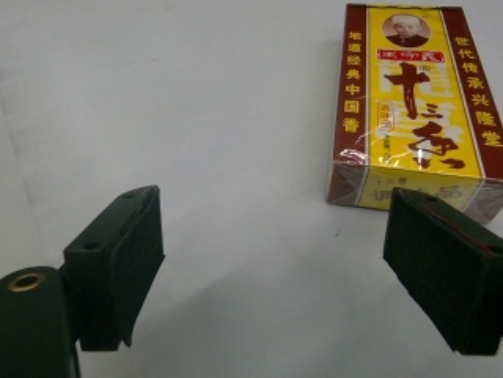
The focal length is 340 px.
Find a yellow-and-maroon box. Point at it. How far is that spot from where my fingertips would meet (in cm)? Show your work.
Where the fingertips would meet: pixel (269, 211), depth: about 11.4 cm
Yellow-and-maroon box: pixel (420, 139), depth: about 11.9 cm
Forward = object depth - fingertip depth = 11.9 - 11.4 = 0.5 cm
Right of the fingertips: about 5.3 cm
Down from the fingertips: about -2.5 cm
Distance = sqrt(forward^2 + right^2 + down^2) = sqrt(0.5^2 + 5.3^2 + (-2.5)^2) = 5.9 cm
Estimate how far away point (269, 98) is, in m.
0.177
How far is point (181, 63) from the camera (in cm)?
20.4
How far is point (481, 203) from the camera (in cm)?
11.6
